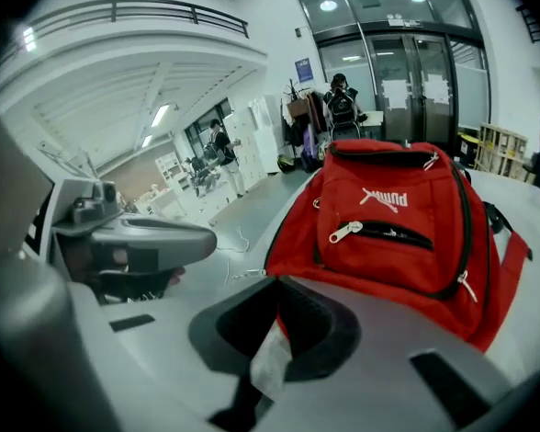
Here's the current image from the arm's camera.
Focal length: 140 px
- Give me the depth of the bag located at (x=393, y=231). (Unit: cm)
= 13
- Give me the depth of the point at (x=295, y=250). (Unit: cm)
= 22
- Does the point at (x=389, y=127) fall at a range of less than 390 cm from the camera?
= Yes.
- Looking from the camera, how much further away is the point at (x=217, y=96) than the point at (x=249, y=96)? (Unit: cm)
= 48
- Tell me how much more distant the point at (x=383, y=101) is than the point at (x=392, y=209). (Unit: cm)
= 146
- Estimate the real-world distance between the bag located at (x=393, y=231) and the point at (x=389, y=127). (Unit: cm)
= 325
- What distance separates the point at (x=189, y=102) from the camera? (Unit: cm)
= 311
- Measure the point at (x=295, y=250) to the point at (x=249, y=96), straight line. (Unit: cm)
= 371
